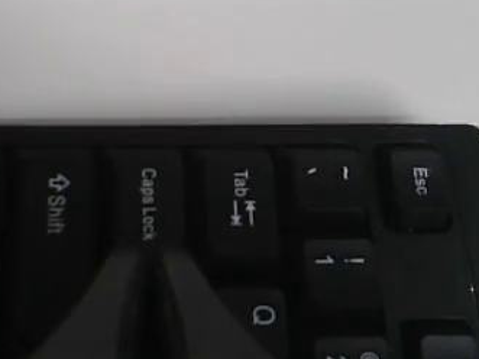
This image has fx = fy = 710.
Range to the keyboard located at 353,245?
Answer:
14.4 centimetres.
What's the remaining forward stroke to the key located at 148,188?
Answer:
3.2 centimetres.
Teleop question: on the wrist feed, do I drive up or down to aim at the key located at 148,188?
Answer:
Up.
